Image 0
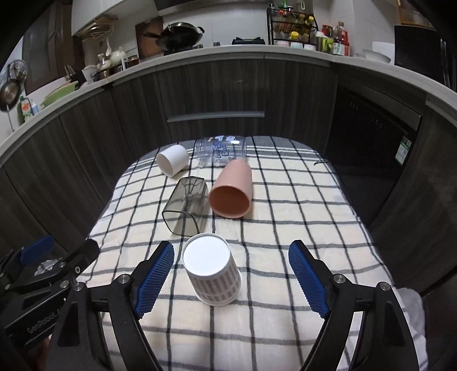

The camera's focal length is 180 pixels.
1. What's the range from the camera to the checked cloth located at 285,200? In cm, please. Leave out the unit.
34.8
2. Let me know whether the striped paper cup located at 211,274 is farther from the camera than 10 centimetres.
Yes.
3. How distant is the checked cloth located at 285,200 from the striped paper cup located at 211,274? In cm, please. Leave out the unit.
24.2
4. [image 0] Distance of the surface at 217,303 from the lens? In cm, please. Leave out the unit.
20.3
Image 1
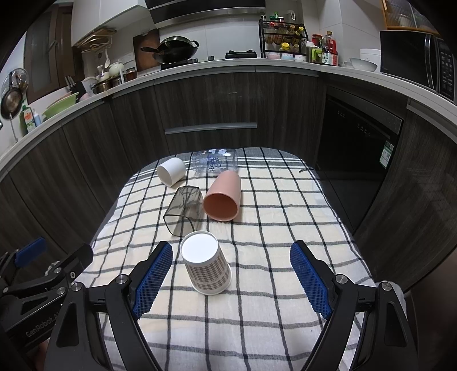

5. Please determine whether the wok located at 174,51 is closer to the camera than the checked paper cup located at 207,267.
No.
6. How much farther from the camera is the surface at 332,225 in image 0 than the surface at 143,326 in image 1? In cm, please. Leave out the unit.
8.8
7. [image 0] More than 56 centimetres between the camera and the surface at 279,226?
No.
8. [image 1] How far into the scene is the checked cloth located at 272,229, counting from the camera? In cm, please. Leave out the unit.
34.8
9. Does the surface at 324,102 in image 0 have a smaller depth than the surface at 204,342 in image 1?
No.
